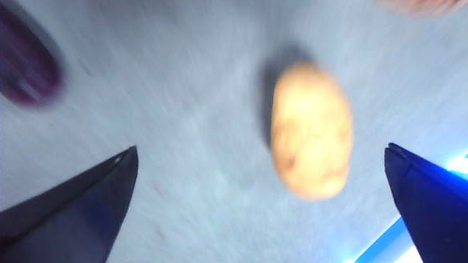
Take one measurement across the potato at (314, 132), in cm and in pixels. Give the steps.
Real size ≈ 5.7 cm
Edge pixels: (271, 130), (352, 134)
Size in the image = √((352 − 271)² + (134 − 130)²) = 81 px
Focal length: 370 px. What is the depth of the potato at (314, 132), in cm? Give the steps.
Distance = focal length × real size / size in the image = 370 × 5.7 / 81 = 26.0 cm
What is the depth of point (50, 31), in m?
0.29
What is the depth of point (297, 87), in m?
0.24
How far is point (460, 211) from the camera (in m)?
0.07
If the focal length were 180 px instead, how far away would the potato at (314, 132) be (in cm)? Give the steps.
Distance = focal length × real size / size in the image = 180 × 5.7 / 81 = 12.7 cm
